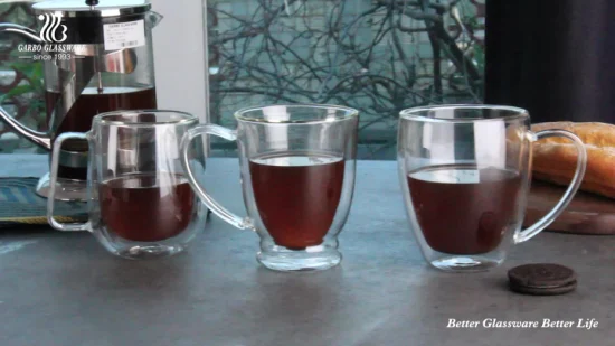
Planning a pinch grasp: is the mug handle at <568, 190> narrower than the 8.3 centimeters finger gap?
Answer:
Yes.
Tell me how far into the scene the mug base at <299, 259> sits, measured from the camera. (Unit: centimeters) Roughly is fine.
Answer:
Its depth is about 99 centimeters.
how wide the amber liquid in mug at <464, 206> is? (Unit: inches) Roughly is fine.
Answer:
I'd put it at 3 inches.
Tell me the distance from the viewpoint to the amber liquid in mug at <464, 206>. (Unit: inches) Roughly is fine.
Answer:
38 inches or so.
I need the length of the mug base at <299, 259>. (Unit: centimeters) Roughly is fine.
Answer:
Best guess, 6 centimeters.
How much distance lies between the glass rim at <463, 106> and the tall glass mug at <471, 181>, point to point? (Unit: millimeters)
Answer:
81 millimeters
